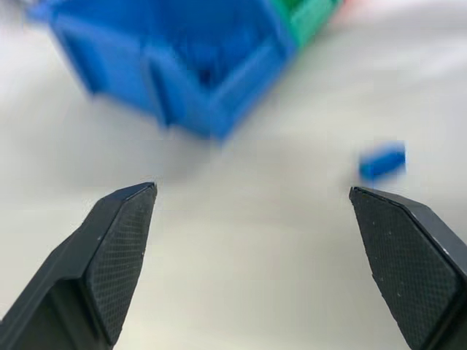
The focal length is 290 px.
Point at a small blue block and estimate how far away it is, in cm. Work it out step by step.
Location: (388, 160)
Edge pixels: (359, 172), (405, 153)
Size in the image = √((405 − 359)² + (172 − 153)²) = 50 px
True size ≈ 3.3 cm
Depth = focal length × true size ÷ size in the image = 290 × 3.3 ÷ 50 = 19.1 cm
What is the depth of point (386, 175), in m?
0.187
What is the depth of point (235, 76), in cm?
20.5
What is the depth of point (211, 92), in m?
0.193
